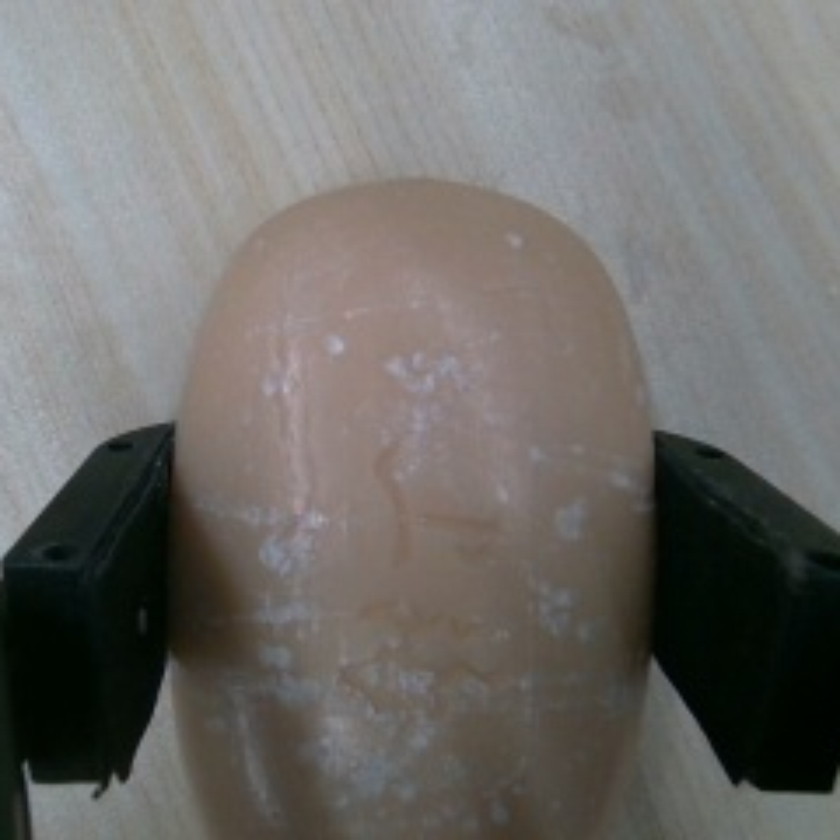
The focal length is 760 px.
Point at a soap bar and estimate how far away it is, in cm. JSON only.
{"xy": [414, 502], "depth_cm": 7.2}
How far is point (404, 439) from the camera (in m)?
0.07
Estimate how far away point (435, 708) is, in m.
0.07
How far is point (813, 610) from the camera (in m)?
0.06
